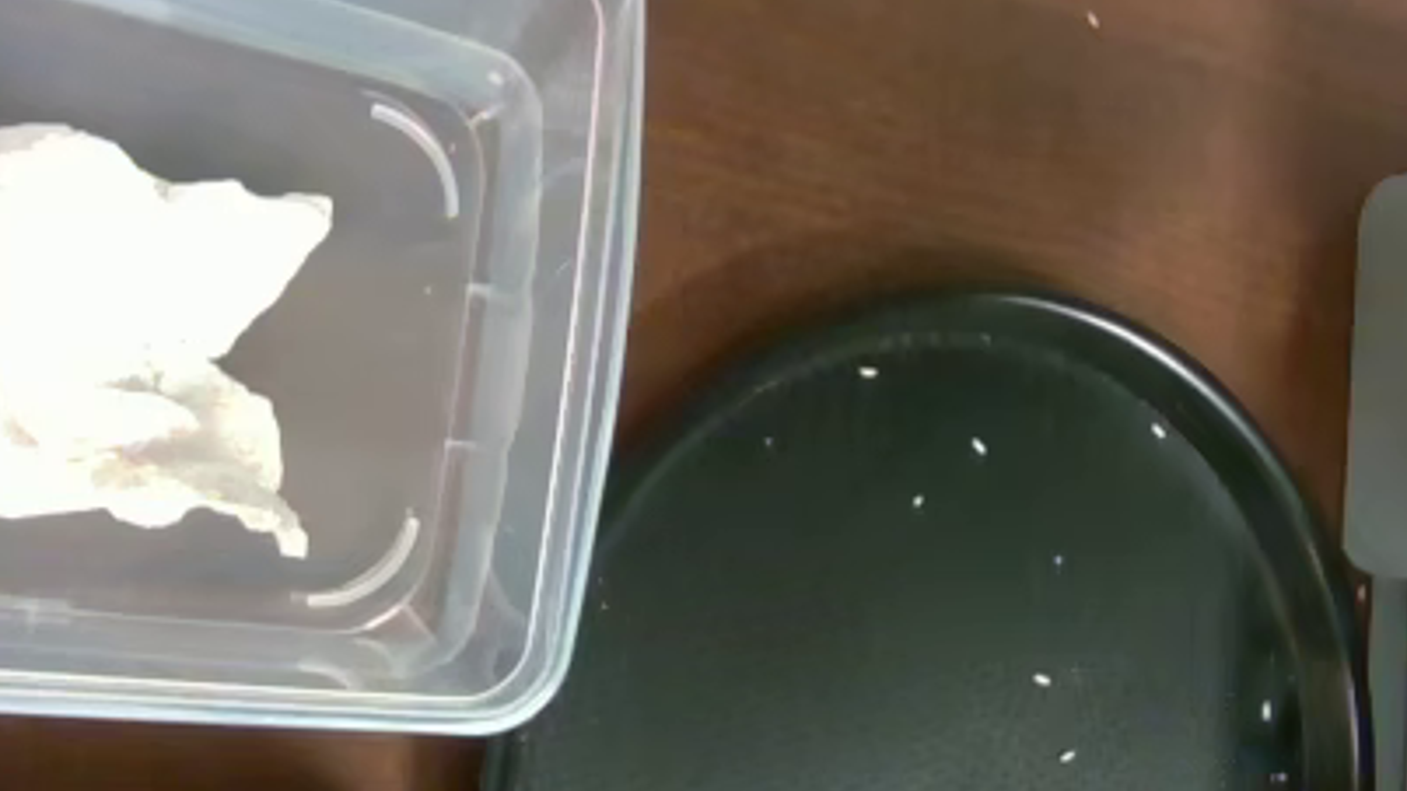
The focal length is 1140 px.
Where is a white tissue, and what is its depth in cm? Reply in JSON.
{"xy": [92, 337], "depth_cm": 27.6}
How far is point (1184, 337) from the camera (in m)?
0.454
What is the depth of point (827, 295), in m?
0.394
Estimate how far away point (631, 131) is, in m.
0.258
